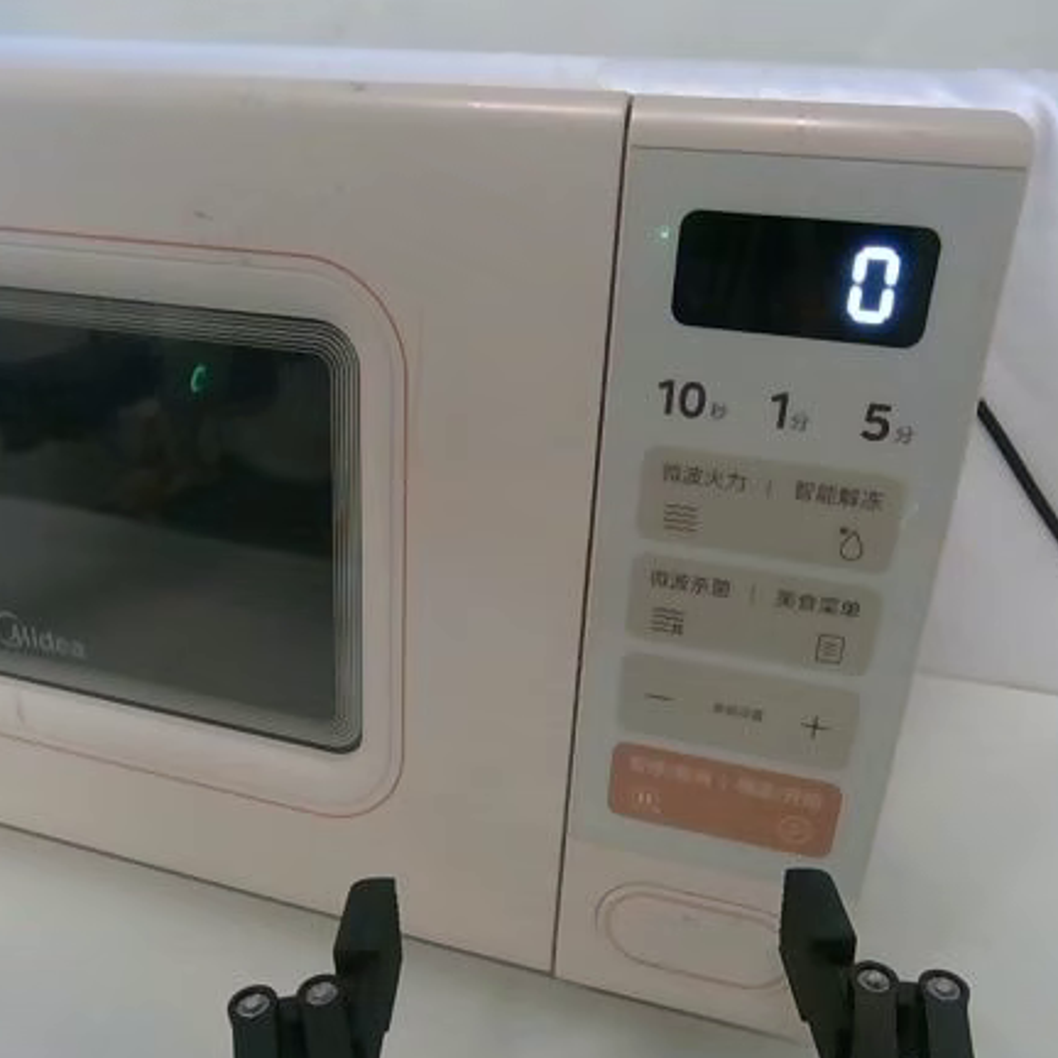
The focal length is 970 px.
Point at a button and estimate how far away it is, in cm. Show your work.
Pixel: (794, 723)
Opposite edges: (620, 690), (854, 733)
Apparent span = sqrt((854 - 620)^2 + (733 - 690)^2) = 238 px
Physical span: about 5.9 cm
Distance = focal length * physical span / apparent span = 970 * 5.9 / 238 = 24.0 cm
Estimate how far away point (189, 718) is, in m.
0.306
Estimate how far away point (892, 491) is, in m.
0.214
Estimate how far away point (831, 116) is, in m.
0.194
